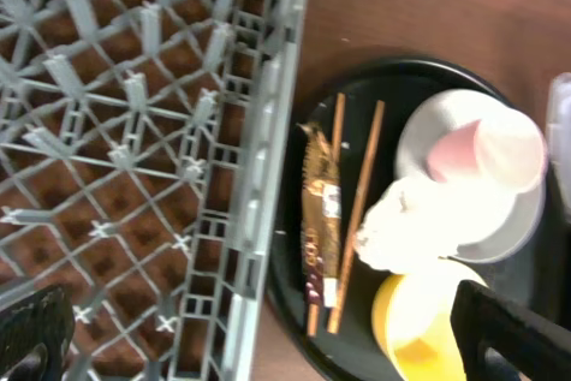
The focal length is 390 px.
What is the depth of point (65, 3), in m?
0.338
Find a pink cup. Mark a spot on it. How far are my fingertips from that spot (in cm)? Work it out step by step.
Where the fingertips would meet: pixel (261, 303), depth ≈ 9.5 cm
Pink cup: pixel (493, 152), depth ≈ 34.7 cm
Forward = object depth − fingertip depth = 34.7 − 9.5 = 25.2 cm
Right of the fingertips ≈ 20.5 cm
Down from the fingertips ≈ -4.6 cm
Distance = √(forward² + right² + down²) = √(25.2² + 20.5² + (-4.6)²) = 32.8 cm
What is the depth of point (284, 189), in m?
0.377
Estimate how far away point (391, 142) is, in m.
0.418
